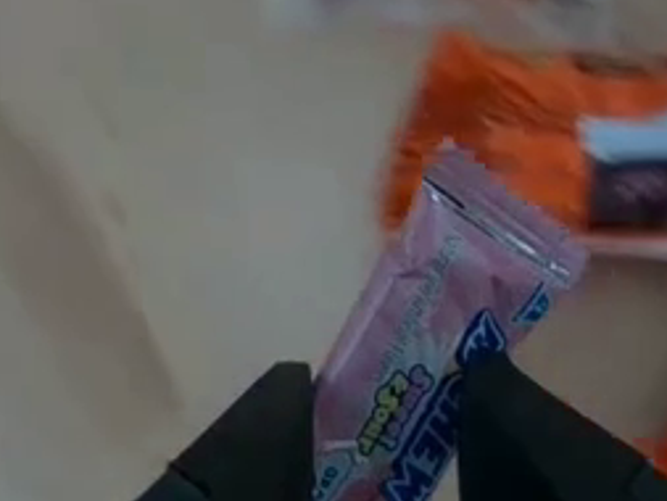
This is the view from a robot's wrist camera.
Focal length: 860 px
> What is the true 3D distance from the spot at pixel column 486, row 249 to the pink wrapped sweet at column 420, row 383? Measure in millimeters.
19 millimetres
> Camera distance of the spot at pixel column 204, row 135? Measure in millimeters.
194 millimetres
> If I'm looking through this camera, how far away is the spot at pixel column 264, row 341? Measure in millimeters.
183 millimetres
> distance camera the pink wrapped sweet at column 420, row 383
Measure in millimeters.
109 millimetres
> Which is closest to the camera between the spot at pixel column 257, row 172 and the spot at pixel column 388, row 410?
the spot at pixel column 388, row 410
